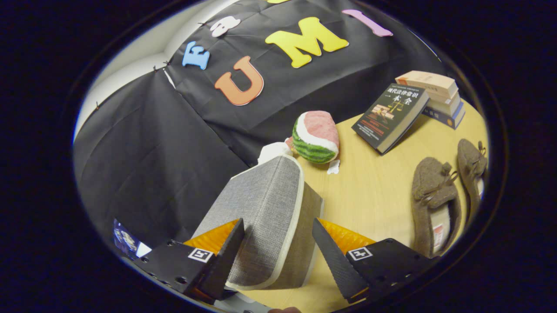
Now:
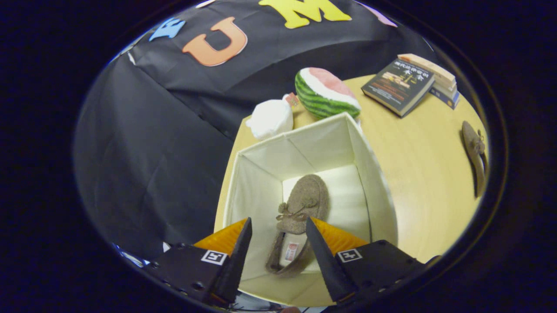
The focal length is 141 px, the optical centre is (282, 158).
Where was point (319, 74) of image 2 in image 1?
[308, 119]
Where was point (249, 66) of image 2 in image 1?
[267, 109]
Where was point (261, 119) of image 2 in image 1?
[263, 158]
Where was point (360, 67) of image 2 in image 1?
[367, 98]
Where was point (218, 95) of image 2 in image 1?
[245, 132]
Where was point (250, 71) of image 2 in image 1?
[268, 114]
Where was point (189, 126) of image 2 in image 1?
[220, 154]
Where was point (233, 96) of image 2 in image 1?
[257, 134]
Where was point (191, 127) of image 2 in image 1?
[222, 156]
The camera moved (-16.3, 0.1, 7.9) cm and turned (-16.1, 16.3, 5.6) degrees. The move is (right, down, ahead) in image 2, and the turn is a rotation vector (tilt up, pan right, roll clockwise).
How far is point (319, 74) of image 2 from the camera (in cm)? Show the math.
In image 1: (308, 119)
Lens distortion: too large to triangulate
Depth ≈ 32.5 cm
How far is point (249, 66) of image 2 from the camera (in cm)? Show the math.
In image 1: (267, 109)
Lens distortion: too large to triangulate
Depth ≈ 49.8 cm
